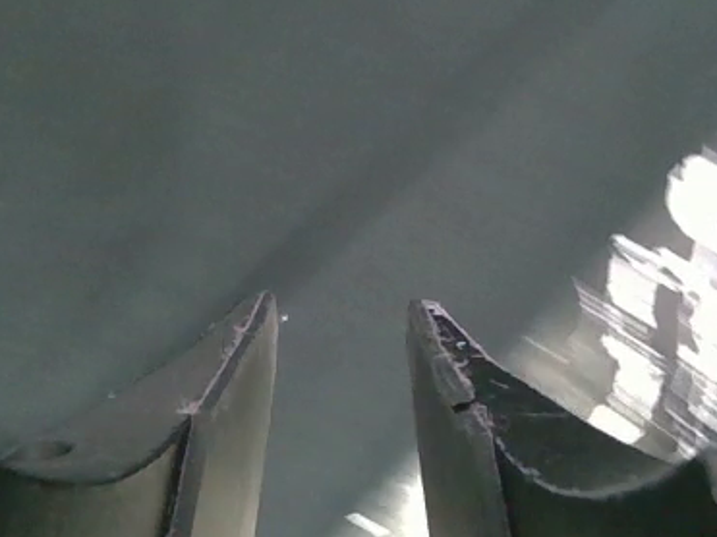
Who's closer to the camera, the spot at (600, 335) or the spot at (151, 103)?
spot at (151, 103)
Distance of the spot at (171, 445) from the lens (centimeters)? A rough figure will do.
7
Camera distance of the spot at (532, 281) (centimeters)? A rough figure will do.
32
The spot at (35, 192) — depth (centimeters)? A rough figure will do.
23
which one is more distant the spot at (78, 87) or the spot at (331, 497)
spot at (331, 497)
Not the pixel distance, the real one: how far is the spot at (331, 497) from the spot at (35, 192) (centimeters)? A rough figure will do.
17
